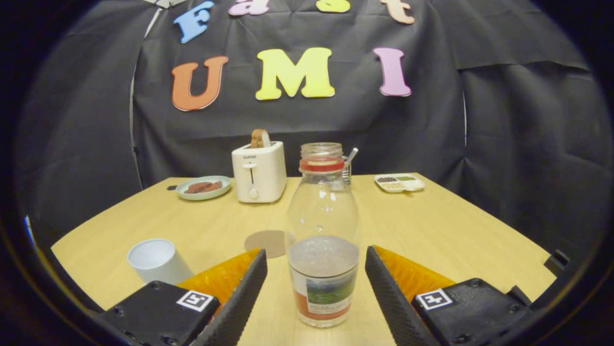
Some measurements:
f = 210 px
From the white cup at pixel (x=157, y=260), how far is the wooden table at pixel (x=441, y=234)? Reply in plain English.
The distance separating the white cup at pixel (x=157, y=260) and the wooden table at pixel (x=441, y=234) is roughly 471 millimetres.
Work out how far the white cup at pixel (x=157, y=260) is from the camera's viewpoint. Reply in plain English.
The estimated depth of the white cup at pixel (x=157, y=260) from the camera is 153 millimetres.
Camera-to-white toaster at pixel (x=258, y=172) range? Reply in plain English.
The depth of the white toaster at pixel (x=258, y=172) is 517 millimetres.
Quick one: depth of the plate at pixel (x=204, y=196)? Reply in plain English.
The plate at pixel (x=204, y=196) is at a depth of 539 millimetres.
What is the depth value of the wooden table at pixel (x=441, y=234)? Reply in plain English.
The z-distance from the camera to the wooden table at pixel (x=441, y=234) is 337 millimetres.
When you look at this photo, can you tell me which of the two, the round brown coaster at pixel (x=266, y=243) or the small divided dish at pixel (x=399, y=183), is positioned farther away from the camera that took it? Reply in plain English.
For the round brown coaster at pixel (x=266, y=243) versus the small divided dish at pixel (x=399, y=183), the deeper object is the small divided dish.
